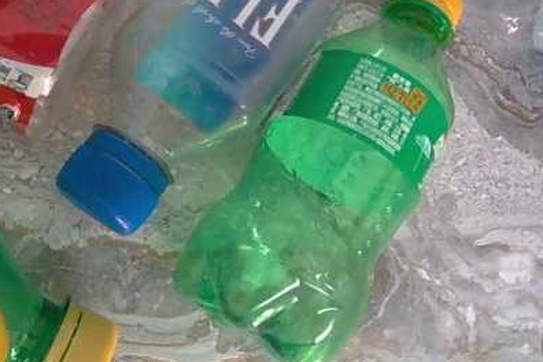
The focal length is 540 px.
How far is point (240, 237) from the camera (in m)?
0.16
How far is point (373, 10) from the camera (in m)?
0.26
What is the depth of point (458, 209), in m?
0.26
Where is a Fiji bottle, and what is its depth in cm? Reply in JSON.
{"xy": [237, 18], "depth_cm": 17.0}
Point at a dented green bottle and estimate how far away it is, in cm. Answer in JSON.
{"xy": [333, 181], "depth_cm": 16.8}
